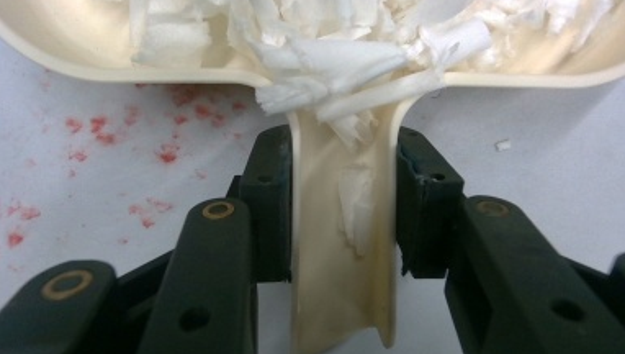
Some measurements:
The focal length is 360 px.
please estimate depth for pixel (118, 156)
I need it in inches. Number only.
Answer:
4.0
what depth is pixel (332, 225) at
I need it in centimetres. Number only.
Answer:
9.0
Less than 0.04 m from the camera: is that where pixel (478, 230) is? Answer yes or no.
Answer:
No.
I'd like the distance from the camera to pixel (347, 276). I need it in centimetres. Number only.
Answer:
9.3
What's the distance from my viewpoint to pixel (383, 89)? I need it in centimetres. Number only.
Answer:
7.3
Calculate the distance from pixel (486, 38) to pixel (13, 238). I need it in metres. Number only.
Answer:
0.136
